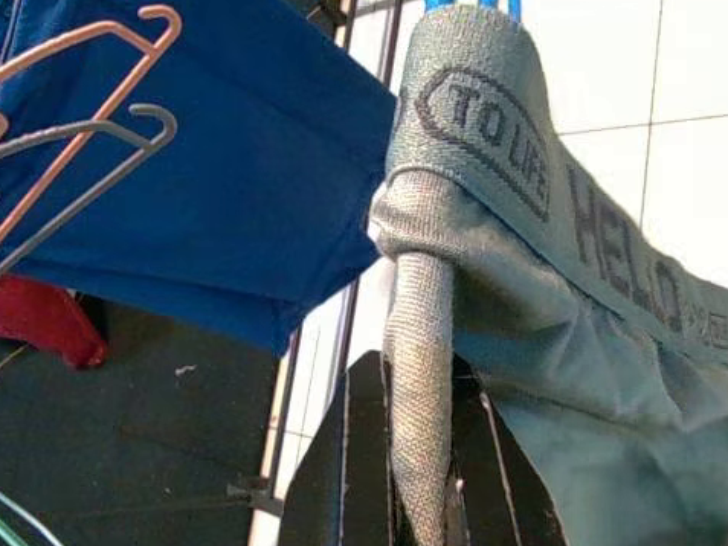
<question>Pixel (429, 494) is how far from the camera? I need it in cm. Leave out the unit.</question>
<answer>7.3</answer>
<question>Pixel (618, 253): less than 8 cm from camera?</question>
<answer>no</answer>
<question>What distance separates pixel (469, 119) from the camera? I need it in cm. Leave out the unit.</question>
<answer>10.1</answer>
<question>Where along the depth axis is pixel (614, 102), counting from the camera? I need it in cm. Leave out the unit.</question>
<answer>95.5</answer>
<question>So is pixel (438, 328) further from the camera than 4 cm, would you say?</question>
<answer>yes</answer>
